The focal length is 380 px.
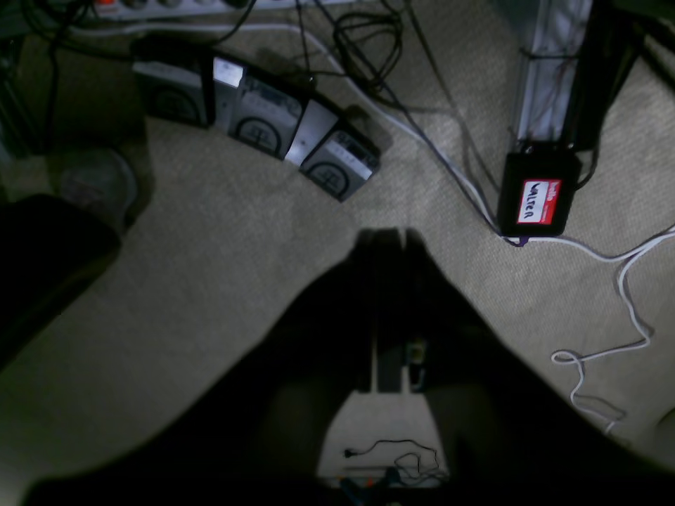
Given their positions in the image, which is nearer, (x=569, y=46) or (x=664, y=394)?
(x=569, y=46)

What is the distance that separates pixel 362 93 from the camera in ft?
1.914

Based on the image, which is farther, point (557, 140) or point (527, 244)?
point (527, 244)

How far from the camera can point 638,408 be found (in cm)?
97.8

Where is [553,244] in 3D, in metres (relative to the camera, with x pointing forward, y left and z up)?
(0.708, -0.425, 0.018)

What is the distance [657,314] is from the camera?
769mm

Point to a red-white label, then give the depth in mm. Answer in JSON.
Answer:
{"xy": [537, 197], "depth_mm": 543}

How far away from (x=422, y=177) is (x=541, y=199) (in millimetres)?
198

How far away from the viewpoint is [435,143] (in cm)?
60.8

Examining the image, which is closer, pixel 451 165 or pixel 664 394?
pixel 451 165

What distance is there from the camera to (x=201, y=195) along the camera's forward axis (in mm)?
744

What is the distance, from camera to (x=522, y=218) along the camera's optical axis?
570 millimetres

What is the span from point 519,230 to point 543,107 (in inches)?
7.40

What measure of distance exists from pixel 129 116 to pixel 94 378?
81.6cm

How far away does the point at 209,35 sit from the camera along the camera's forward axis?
1.867ft

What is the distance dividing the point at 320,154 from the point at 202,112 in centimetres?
18.9

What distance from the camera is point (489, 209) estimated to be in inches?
26.37

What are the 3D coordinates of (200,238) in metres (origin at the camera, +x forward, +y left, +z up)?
(0.806, 0.270, 0.029)

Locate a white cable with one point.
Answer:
(622, 281)
